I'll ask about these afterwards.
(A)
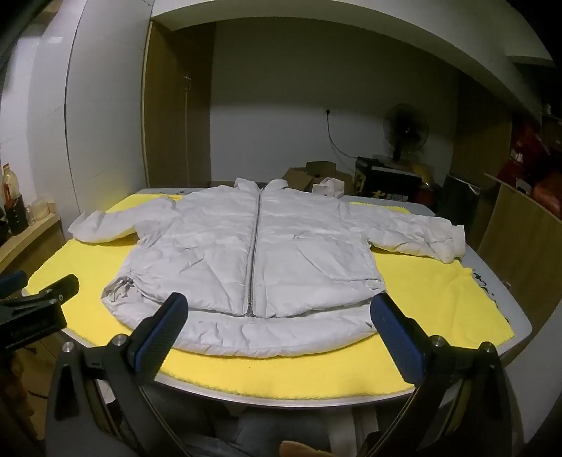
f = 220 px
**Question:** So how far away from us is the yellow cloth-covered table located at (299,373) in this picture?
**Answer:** Roughly 0.8 ft.

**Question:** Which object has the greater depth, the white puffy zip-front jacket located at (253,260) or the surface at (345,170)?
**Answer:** The surface at (345,170) is the more distant one.

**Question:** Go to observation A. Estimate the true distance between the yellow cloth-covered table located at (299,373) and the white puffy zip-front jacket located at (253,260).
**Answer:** About 0.8 ft, straight-line.

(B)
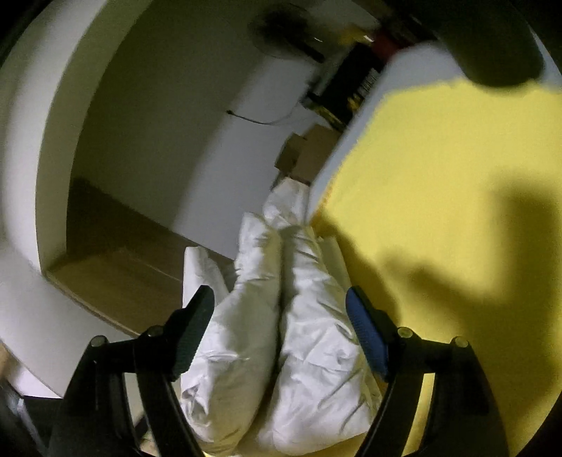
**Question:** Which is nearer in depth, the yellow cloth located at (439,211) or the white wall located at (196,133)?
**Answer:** That's the yellow cloth.

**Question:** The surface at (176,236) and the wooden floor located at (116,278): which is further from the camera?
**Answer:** Farther: the surface at (176,236)

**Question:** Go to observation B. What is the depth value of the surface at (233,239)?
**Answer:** The depth is 6.7 ft.

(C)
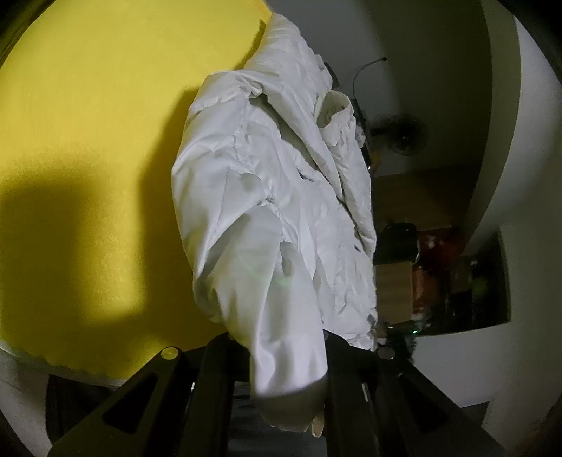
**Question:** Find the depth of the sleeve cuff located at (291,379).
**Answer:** Maybe 0.2 ft.

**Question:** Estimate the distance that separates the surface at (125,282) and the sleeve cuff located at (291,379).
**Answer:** Around 0.3 ft.

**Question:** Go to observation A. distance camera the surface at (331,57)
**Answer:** It's about 5.0 ft away.

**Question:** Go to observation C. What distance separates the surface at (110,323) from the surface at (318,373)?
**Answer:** 0.4 ft

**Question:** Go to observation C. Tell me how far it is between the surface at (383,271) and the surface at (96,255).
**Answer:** Estimated: 6.5 ft.

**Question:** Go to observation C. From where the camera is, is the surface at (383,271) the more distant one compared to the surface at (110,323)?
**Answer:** yep

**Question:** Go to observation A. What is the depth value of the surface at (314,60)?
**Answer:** 5.1 ft.

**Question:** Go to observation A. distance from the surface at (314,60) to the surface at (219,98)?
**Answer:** Just about 3.3 ft.

